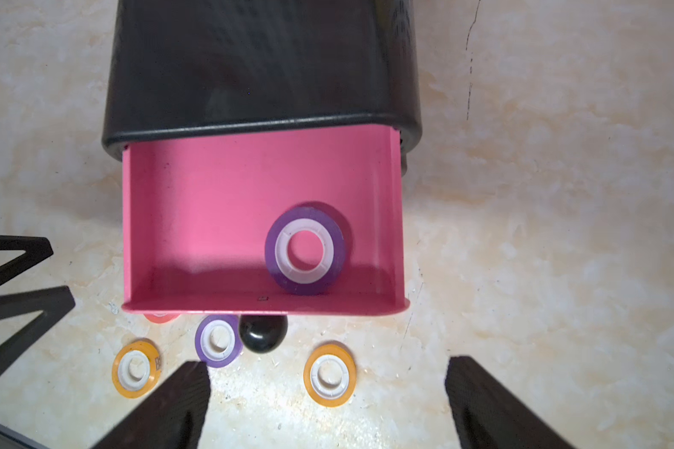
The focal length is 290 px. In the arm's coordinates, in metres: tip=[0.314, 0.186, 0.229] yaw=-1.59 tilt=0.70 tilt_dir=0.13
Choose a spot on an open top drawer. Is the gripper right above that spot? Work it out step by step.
Open top drawer: pixel (200, 198)
Going straight down, the gripper lands at: (351, 319)
Offset right in the image: about -0.101 m
Offset up in the image: about 0.088 m
Image right, in the arm's axes = (cos(yaw), sin(yaw)) = (cos(-1.59), sin(-1.59)) = (-0.019, -1.000)
Image up, in the arm's axes = (-sin(yaw), cos(yaw)) = (1.000, -0.019)
Move = offset right * image right + offset up * image up = -0.101 * (-0.019, -1.000) + 0.088 * (1.000, -0.019) = (0.090, 0.099) m
Target = tip + move = (0.314, 0.186) + (0.090, 0.099) = (0.404, 0.285) m
Length of the move = sqrt(0.090^2 + 0.099^2) = 0.134 m
Lined up (within 0.02 m)? 0.134 >= 0.02, so no
